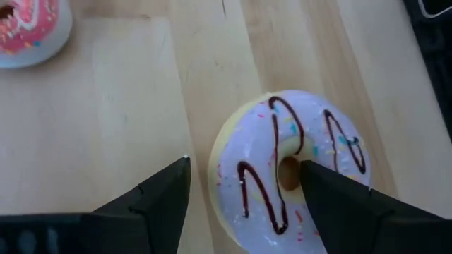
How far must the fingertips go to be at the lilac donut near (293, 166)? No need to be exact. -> It measures 21 mm.
